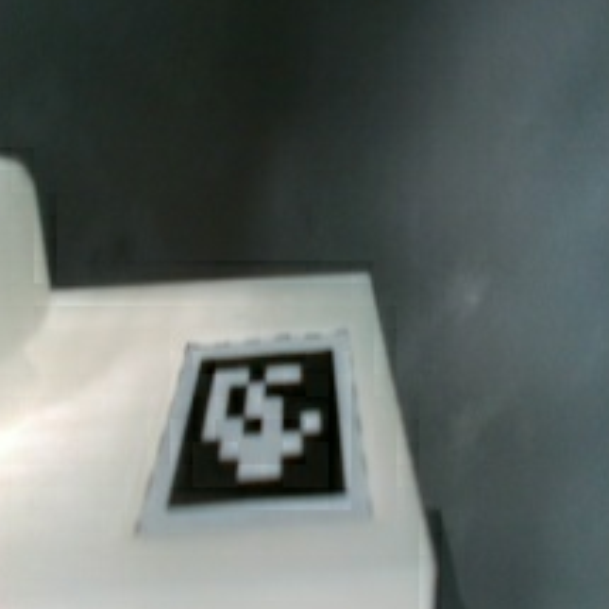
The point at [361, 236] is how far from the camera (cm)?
13.2 cm

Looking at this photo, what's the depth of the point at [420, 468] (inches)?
6.0 in

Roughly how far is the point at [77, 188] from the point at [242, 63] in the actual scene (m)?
0.052 m

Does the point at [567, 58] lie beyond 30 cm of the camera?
no

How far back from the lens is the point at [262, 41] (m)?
0.118 m

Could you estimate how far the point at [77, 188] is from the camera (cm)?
12.9 cm

